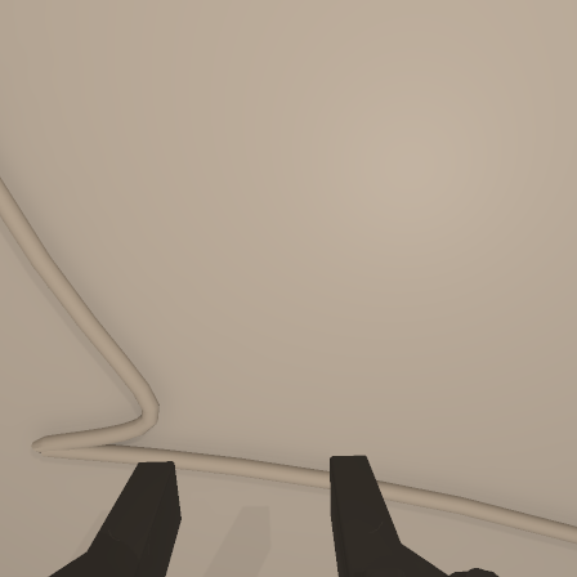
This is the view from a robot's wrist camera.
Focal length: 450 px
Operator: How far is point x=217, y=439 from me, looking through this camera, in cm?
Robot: Roughly 15.1 cm.
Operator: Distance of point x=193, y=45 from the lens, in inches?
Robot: Roughly 4.5 in.
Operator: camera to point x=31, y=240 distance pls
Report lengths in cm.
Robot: Roughly 12.5 cm.
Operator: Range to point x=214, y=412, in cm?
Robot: Roughly 14.8 cm.
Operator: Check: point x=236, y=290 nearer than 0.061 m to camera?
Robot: No.
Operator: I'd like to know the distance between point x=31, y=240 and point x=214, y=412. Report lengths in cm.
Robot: Roughly 7.5 cm.
